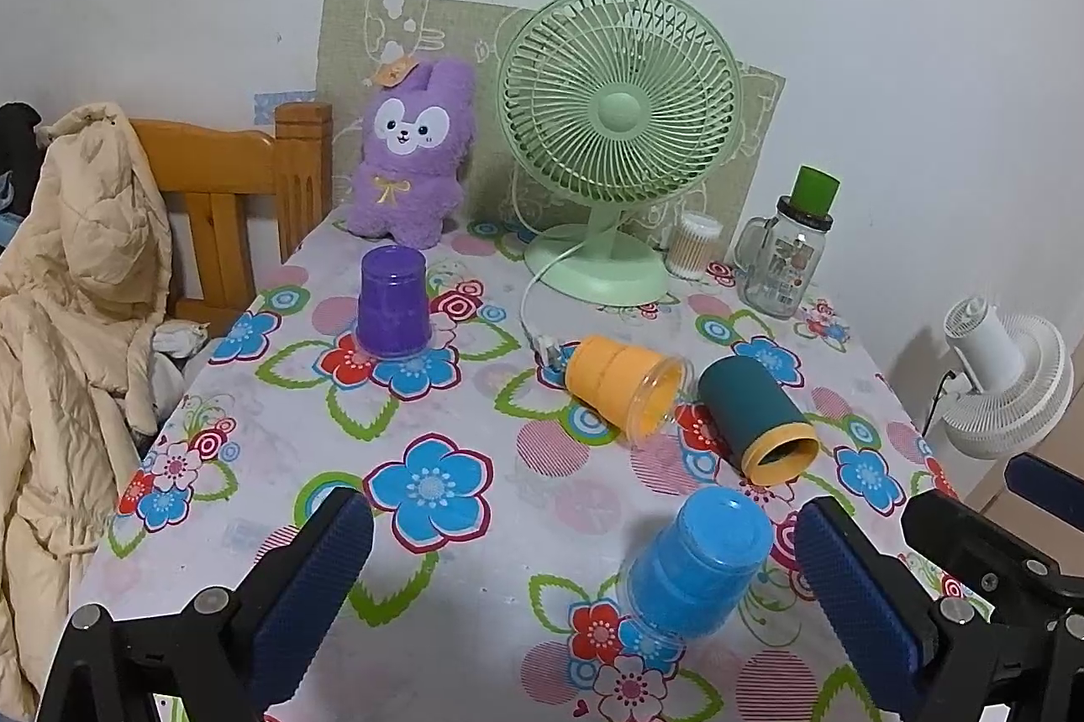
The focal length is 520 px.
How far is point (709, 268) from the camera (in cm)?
70.1
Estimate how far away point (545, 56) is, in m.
0.393
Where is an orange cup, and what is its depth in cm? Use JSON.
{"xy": [632, 386], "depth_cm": 36.4}
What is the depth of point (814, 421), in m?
0.466
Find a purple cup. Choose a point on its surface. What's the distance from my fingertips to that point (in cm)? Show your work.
Where the fingertips would meet: at (577, 479), depth ≈ 13.1 cm
Purple cup: at (394, 299), depth ≈ 38.8 cm
Ahead = object depth - fingertip depth = 38.8 - 13.1 = 25.7 cm
Right of the fingertips ≈ -14.4 cm
Down from the fingertips ≈ -7.1 cm
Straight-line distance = √(ahead² + right² + down²) = √(25.7² + (-14.4)² + (-7.1)²) = 30.3 cm
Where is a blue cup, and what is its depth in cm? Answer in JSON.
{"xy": [697, 567], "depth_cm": 23.4}
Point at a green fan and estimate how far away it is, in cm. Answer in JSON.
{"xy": [618, 86], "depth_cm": 39.2}
